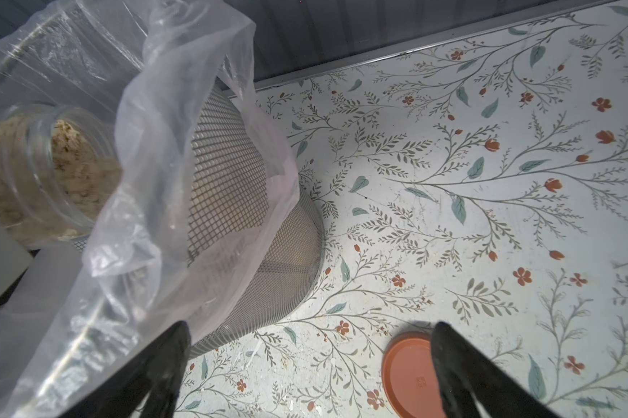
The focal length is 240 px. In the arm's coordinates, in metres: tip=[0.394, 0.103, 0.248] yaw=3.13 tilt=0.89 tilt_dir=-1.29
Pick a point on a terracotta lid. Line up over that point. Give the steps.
Terracotta lid: at (408, 376)
Spot straight below the gripper: (377, 313)
Error right in the image ≈ 0.029 m
Error up in the image ≈ -0.060 m
Image right, in the arm's axes = (cos(yaw), sin(yaw)) = (cos(3.13), sin(3.13)) = (-1.000, 0.012)
Image up, in the arm's axes = (-sin(yaw), cos(yaw)) = (-0.012, -1.000)
Move = error right * image right + error up * image up = 0.029 * (-1.000, 0.012) + (-0.060) * (-0.012, -1.000) = (-0.028, 0.060) m
Goal = tip + move = (0.394, 0.103) + (-0.028, 0.060) = (0.366, 0.163) m
Distance to move = sqrt((-0.028)^2 + 0.060^2) = 0.066 m
Lined up before the move (within 0.02 m)? 0.066 >= 0.02, so no
